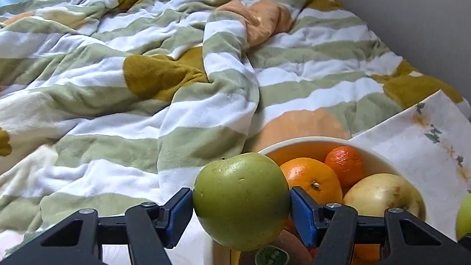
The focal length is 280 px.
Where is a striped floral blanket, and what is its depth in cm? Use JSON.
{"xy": [96, 92], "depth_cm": 49.1}
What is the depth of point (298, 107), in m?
0.55
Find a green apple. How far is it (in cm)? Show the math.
Position in the image: (240, 193)
Endpoints: (197, 215), (288, 191)
Apparent span = √((288 − 197)² + (215 − 191)²) = 94 px
Real span ≈ 4.7 cm
Distance = focal length × real span ÷ apparent span = 280 × 4.7 ÷ 94 = 14.0 cm
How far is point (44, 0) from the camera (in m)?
0.72
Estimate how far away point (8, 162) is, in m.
0.39
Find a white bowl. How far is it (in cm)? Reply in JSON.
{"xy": [219, 259], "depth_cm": 17.2}
